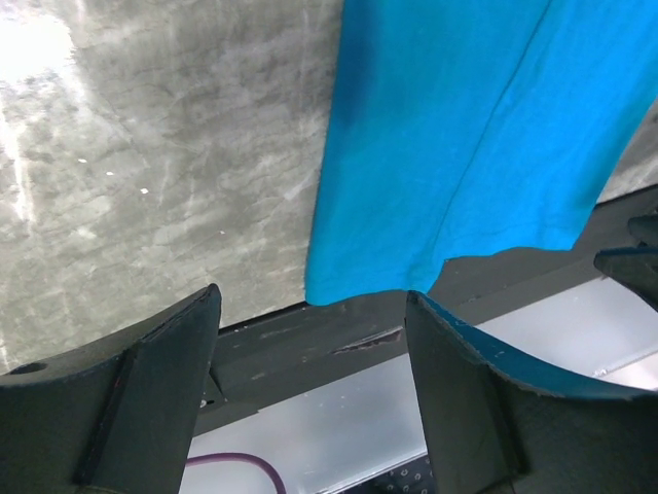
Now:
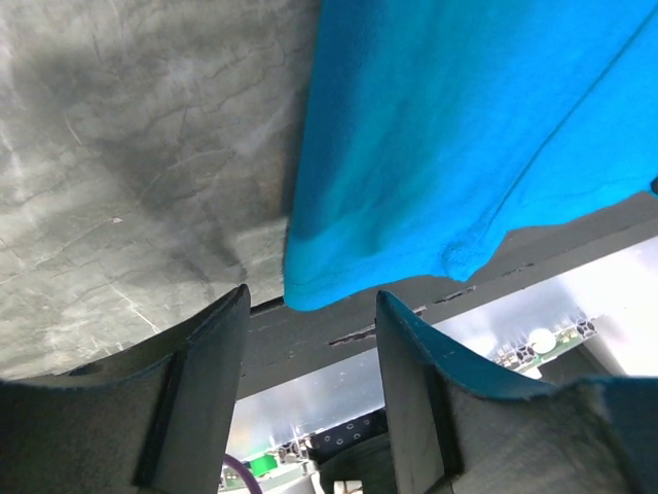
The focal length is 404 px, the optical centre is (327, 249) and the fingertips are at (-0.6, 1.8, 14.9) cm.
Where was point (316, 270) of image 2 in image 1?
[327, 274]
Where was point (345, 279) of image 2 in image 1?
[345, 284]
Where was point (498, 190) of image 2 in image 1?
[432, 226]
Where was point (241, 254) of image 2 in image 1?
[279, 263]
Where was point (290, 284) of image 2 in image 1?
[310, 282]
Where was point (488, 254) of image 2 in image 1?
[435, 274]
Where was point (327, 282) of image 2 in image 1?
[333, 284]
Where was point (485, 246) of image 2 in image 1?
[432, 267]
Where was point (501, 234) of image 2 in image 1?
[441, 260]
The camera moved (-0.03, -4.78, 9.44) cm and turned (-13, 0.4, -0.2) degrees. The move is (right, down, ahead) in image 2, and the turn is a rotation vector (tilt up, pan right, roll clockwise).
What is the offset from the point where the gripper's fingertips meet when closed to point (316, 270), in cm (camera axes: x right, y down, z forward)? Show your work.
In image 1: (327, 274)
Lens distortion: small
Without the rotation = (327, 274) rotated by (13, -0.4, 0.2) degrees = (324, 182)
Shift in y = 182 − 270 = -88 px
Pixels from centre = 182 − 249 = -67 px
Depth = (focal length × move down − pixels from centre × move ahead) / shift = (404 × (-4.78) − (-67) × 9.44) / (-88) = (-1931.12 − (-632.48)) / (-88) = -1298.64 / (-88) = 14.8 cm
Right of the camera = (x − centre x) × depth / focal length = (316 − 327) × 14.8 / 404 = -0.4 cm
Down from the camera = (y − centre y) × depth / focal length = (270 − 249) × 14.8 / 404 = 0.8 cm
From the fingertips = (right, down, depth) − fingertips = (-0.4, 0.8, 14.8) − (-0.6, 1.8, 14.9) = (0.2, -1.0, -0.1) cm
Between the fingers? maybe
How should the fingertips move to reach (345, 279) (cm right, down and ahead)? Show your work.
In image 1: (345, 284)
Lens distortion: small
Without the rotation = (345, 284) rotated by (13, -0.4, 0.2) degrees = (342, 192)
Shift in y = 192 − 279 = -87 px
Pixels from centre = 192 − 249 = -57 px
Depth = (focal length × move down − pixels from centre × move ahead) / shift = (404 × (-4.78) − (-57) × 9.44) / (-87) = (-1931.12 − (-538.08)) / (-87) = -1393.04 / (-87) = 16.0 cm
Right of the camera = (x − centre x) × depth / focal length = (345 − 327) × 16.0 / 404 = 0.7 cm
Down from the camera = (y − centre y) × depth / focal length = (279 − 249) × 16.0 / 404 = 1.2 cm
From the fingertips = (right, down, depth) − fingertips = (0.7, 1.2, 16.0) − (-0.6, 1.8, 14.9) = (1.3, -0.6, 1.1) cm
Between the fingers? maybe
